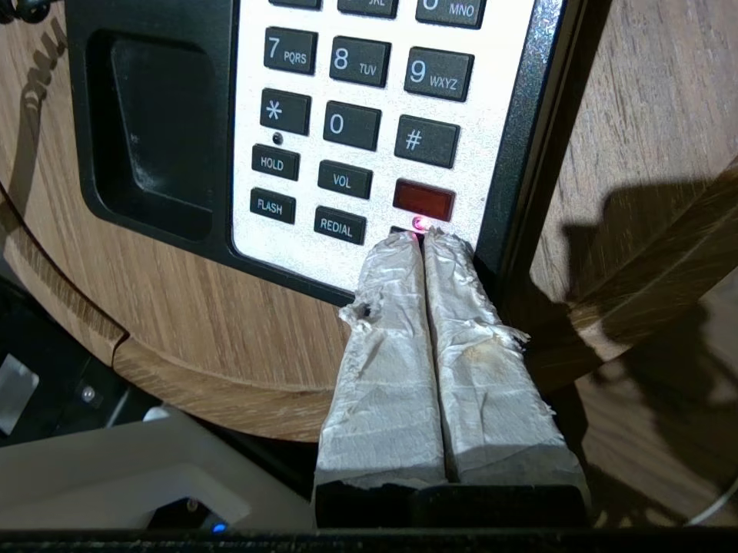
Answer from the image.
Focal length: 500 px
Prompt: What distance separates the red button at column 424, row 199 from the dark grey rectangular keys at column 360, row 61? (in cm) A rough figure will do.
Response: Around 4 cm, point to point.

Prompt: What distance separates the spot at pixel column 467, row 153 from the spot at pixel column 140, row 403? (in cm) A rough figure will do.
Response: Around 38 cm, point to point.

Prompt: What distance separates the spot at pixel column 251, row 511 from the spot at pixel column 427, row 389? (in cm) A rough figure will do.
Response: Around 29 cm, point to point.

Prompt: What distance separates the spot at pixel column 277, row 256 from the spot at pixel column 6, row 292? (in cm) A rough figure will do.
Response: Around 45 cm, point to point.

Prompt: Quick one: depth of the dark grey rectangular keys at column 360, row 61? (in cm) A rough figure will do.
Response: Somewhere near 12 cm.

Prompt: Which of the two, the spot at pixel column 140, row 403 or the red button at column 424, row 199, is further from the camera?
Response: The spot at pixel column 140, row 403 is the farther one.

